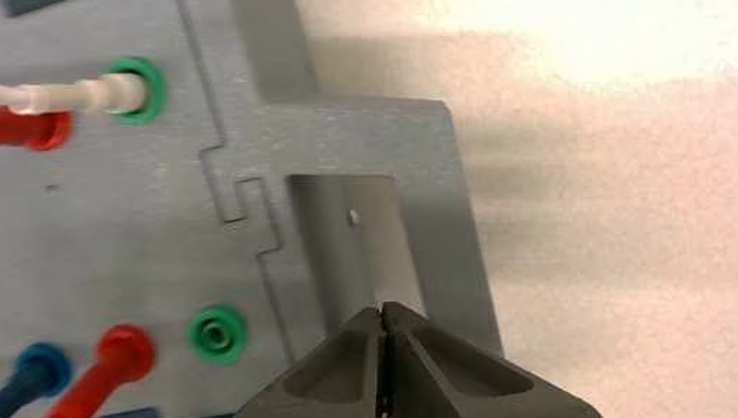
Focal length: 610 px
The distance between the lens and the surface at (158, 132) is 0.14 m.
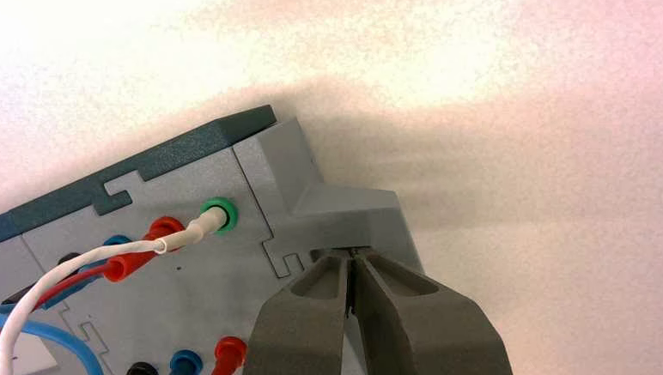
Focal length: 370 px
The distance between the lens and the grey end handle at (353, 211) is 0.13 m.
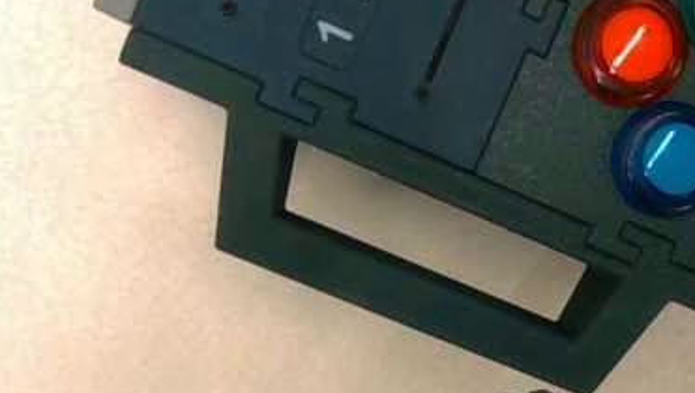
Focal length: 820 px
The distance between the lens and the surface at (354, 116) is 0.23 m.
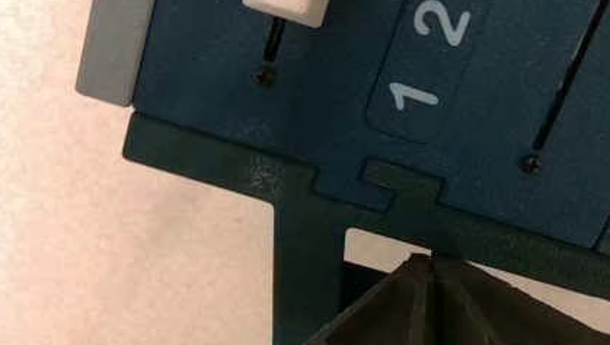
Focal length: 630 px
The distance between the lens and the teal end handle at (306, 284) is 0.14 m.
